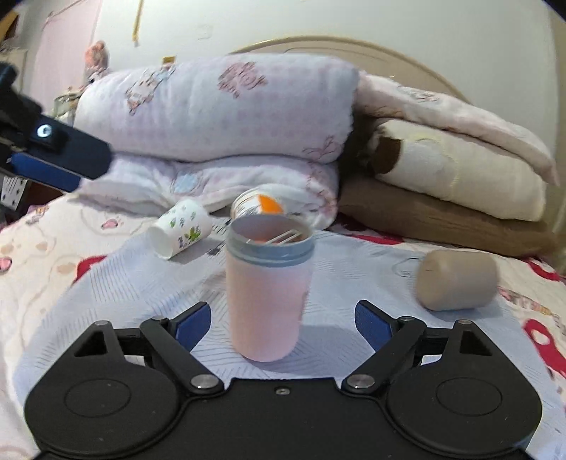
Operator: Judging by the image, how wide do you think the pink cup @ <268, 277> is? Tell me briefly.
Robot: Approximately 5.8 centimeters.
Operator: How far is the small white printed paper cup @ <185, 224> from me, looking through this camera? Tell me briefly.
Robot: Looks like 34.7 centimeters.
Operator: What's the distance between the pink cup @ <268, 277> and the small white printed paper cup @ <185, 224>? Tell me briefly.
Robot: 22.6 centimeters or so.
